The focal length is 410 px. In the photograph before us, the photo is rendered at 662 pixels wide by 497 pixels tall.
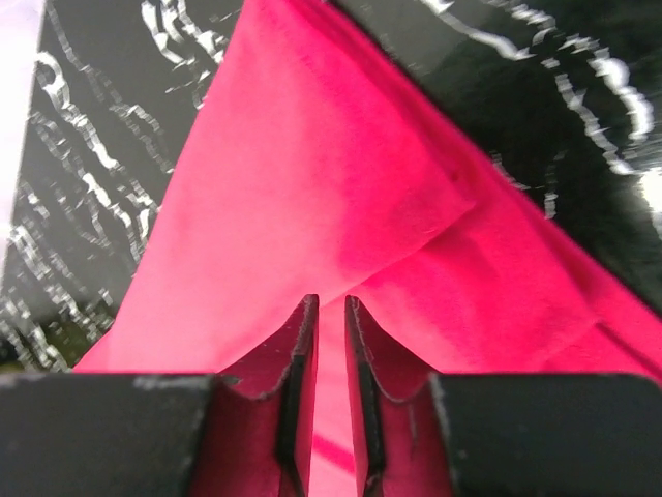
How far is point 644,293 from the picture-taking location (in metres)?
0.129

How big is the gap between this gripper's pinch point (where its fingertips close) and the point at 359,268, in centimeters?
3.1

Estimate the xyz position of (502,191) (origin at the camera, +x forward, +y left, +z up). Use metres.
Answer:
(0.135, -0.056, 0.021)

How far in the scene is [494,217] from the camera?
5.50 inches

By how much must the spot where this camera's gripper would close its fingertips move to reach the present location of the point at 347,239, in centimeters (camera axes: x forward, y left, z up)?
(2.5, -0.7, 2.5)

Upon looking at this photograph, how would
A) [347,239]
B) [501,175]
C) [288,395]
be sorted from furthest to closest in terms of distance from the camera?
[347,239], [501,175], [288,395]

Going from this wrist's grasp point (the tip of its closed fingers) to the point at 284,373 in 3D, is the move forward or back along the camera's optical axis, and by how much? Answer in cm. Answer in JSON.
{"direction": "back", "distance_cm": 6.9}

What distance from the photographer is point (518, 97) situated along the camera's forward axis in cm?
12.8

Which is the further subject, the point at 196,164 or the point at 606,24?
the point at 196,164

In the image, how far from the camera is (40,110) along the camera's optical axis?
0.946 feet

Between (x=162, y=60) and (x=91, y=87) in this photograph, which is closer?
(x=162, y=60)

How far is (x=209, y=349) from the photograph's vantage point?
27.4cm

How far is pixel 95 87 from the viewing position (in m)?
0.244

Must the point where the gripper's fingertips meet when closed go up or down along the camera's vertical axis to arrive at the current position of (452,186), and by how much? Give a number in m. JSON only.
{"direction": "up", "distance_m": 0.041}

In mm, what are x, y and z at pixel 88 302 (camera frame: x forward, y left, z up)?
(369, 227, -46)

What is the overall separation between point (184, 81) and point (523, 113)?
0.161 m

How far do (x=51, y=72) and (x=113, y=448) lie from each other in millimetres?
318

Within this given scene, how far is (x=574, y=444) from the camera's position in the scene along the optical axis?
3.1 cm

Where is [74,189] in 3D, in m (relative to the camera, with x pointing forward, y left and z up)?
(0.305, 0.198, 0.048)

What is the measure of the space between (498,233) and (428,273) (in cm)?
3.5

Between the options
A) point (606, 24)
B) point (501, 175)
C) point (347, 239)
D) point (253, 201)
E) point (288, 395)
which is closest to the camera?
point (288, 395)

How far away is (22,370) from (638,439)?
0.755m

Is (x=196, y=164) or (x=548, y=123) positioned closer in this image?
(x=548, y=123)

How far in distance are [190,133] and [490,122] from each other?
144 mm

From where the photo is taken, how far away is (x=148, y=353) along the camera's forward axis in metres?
0.319

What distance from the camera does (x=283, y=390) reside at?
0.220 ft

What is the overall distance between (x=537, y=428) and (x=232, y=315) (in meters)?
0.228
